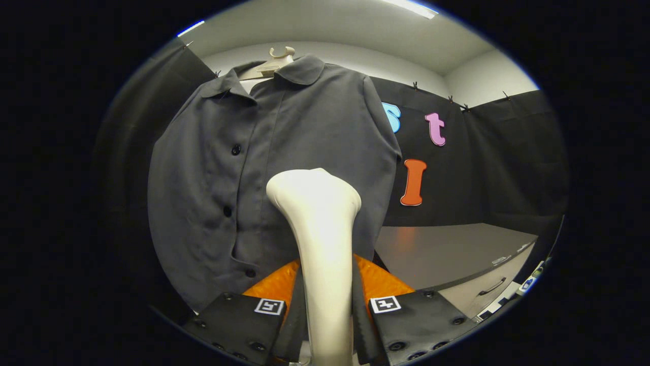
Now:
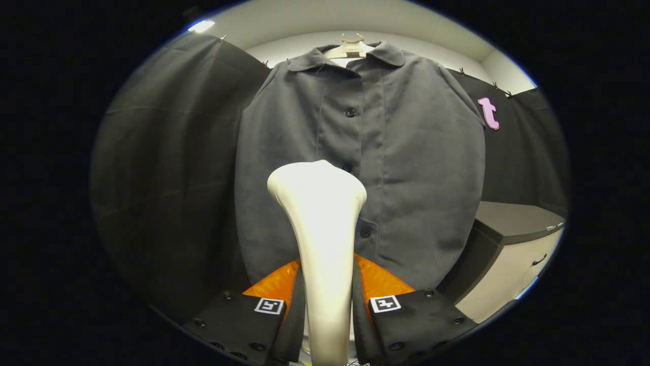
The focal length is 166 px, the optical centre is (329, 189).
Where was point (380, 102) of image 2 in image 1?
[268, 135]
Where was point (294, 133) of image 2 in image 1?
[187, 172]
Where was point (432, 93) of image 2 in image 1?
[338, 119]
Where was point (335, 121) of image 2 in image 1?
[221, 160]
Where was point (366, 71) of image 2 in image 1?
[268, 95]
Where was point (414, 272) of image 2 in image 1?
hidden
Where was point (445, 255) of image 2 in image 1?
hidden
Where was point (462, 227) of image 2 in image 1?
hidden
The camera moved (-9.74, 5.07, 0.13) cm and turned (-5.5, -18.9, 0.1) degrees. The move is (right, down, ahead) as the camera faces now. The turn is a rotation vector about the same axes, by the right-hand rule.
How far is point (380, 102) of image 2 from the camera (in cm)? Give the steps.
In image 1: (268, 135)
Lens distortion: too large to triangulate
Depth ≈ 22.8 cm
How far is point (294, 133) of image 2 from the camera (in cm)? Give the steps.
In image 1: (187, 172)
Lens distortion: too large to triangulate
Depth ≈ 25.5 cm
